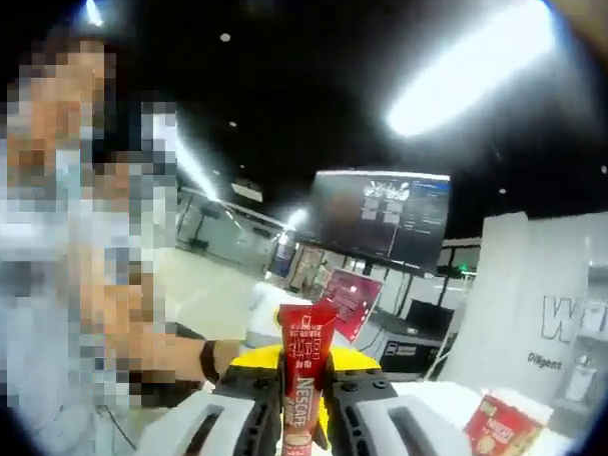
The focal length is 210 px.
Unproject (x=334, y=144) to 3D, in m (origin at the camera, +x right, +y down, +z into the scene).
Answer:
(0.370, -1.053, 2.494)

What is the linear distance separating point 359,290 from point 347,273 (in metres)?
0.129

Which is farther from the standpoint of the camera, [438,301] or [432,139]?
[438,301]

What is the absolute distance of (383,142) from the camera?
212.3 cm

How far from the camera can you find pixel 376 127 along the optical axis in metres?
1.962

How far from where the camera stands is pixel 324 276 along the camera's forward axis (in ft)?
18.000

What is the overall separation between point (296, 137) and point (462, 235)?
3183 millimetres

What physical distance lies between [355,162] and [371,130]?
0.675 m

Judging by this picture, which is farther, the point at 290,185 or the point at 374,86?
the point at 290,185

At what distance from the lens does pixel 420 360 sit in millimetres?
1912

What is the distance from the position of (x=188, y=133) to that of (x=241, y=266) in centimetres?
341.8

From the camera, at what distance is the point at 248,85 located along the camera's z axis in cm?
188.5

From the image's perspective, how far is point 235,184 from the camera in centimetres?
455.0

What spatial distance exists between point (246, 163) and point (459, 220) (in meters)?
3.716

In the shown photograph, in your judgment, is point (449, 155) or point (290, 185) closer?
point (449, 155)

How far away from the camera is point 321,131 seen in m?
2.351

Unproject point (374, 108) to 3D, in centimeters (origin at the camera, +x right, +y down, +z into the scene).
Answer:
(66.3, -117.1, 173.3)

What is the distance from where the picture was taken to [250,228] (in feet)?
17.542

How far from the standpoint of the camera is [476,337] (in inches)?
63.09

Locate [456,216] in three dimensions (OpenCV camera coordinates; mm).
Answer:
(2348, -239, 2672)

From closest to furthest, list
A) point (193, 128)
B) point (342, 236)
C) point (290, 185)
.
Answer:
point (342, 236), point (193, 128), point (290, 185)

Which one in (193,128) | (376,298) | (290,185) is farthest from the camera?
(290,185)

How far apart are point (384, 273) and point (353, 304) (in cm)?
459.0
